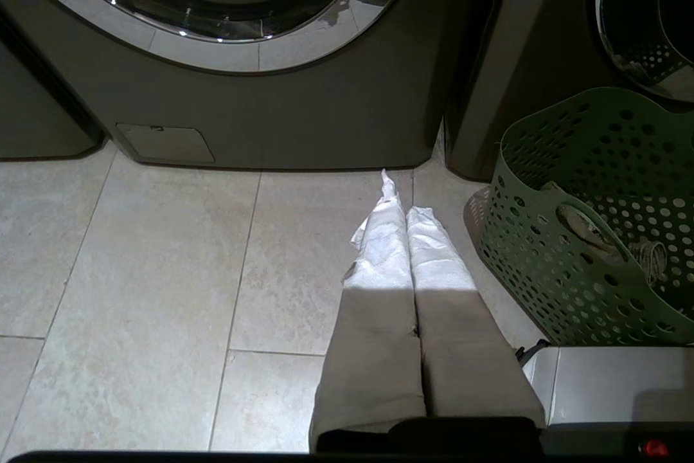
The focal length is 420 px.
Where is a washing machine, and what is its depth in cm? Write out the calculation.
Location: (241, 84)
Edge pixels: (67, 84), (450, 84)
Span in the image = 450 - 67 = 383 px
Actual span ≈ 63.2 cm
Depth = focal length * actual span / span in the image = 420 * 63.2 / 383 = 69.3 cm
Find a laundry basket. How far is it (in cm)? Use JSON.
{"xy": [604, 143], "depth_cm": 71.0}
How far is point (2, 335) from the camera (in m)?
0.75
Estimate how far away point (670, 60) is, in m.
0.57
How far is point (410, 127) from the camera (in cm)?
78.8
